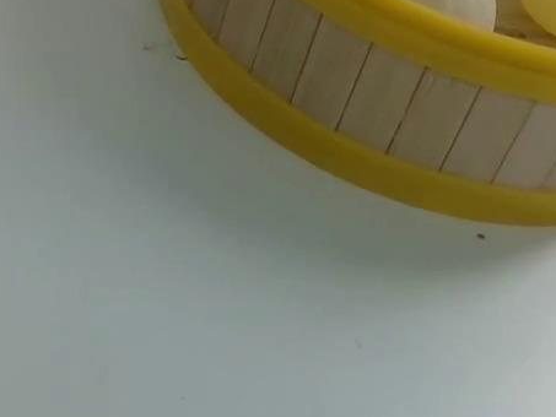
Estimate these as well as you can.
For this image, determine the depth of the spot at pixel x=327, y=252. Measure in millimetres. -> 348 mm
For this image, determine the depth of the spot at pixel x=163, y=185. Measure in millimetres. -> 349 mm
For this image, determine the depth of the spot at pixel x=513, y=388. Measure in millimetres. -> 329 mm
For this image, determine the depth of the spot at pixel x=400, y=267. Measure in millimetres. -> 353 mm
For this image, determine the depth of the spot at pixel x=177, y=11. Measure in millimetres. -> 405 mm
For this image, determine the depth of the spot at pixel x=259, y=212. Measure in millimetres. -> 353 mm
